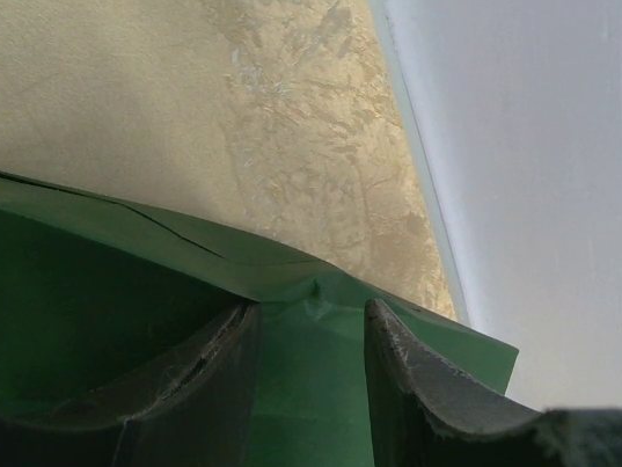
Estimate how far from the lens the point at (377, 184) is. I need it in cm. 27.8 centimetres
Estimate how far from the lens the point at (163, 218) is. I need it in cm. 18.9 centimetres
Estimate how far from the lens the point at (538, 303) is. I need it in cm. 32.9 centimetres
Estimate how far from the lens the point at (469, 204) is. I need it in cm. 32.4 centimetres
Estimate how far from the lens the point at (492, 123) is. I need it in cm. 27.2 centimetres
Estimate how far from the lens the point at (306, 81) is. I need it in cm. 23.4 centimetres
